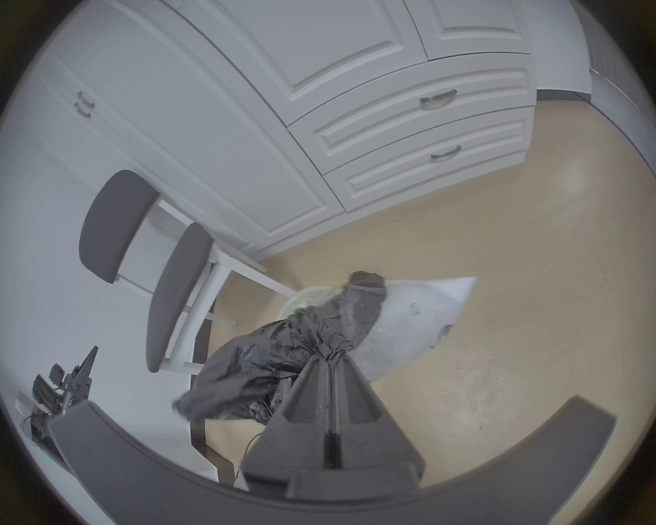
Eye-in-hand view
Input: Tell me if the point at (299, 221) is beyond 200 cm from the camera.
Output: no
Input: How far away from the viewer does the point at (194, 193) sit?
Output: ~52.3 cm
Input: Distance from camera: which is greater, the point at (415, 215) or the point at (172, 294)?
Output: the point at (415, 215)
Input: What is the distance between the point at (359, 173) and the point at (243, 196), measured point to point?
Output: ~40.5 cm
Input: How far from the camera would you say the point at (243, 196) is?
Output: ~57.0 cm
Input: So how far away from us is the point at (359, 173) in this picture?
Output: ~52.7 cm
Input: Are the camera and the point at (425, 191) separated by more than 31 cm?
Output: yes
